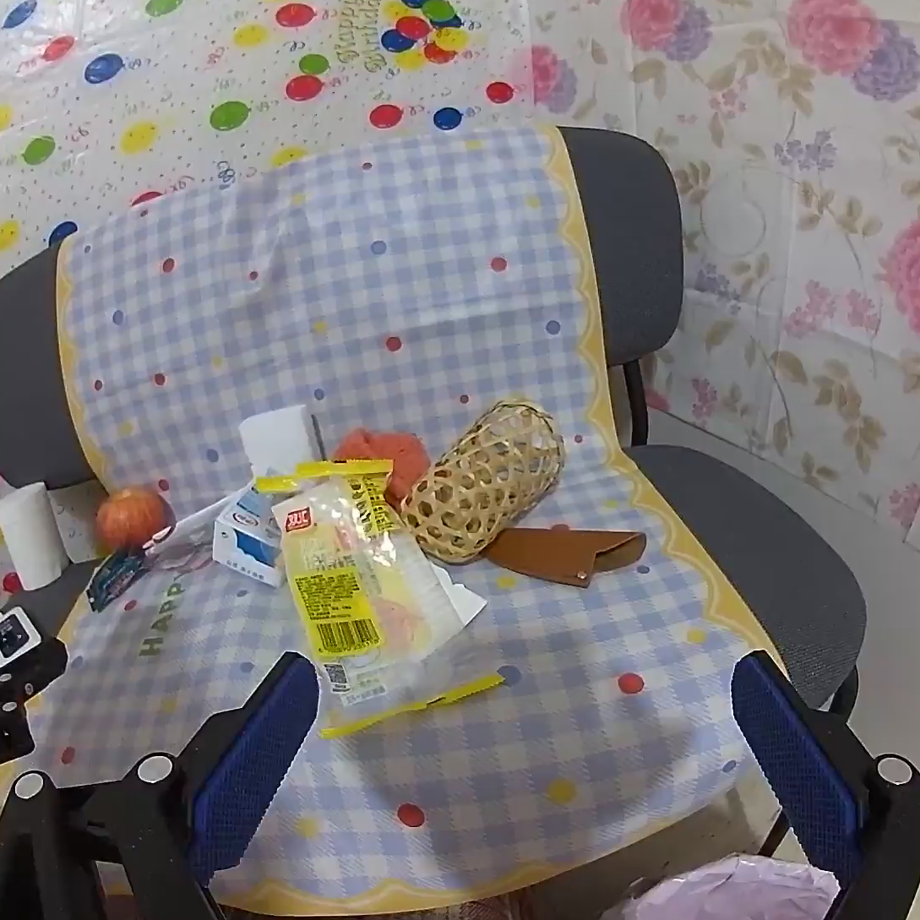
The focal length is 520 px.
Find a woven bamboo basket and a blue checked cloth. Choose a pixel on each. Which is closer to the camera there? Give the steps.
Woven bamboo basket: at (505, 462), depth ≈ 38.2 cm
Blue checked cloth: at (280, 302), depth ≈ 43.0 cm
Depths: 38.2 < 43.0
Answer: woven bamboo basket
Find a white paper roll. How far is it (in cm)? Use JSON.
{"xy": [280, 439], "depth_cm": 44.9}
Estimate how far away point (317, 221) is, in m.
0.414
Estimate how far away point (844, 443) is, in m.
0.486
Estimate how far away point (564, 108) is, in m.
0.610
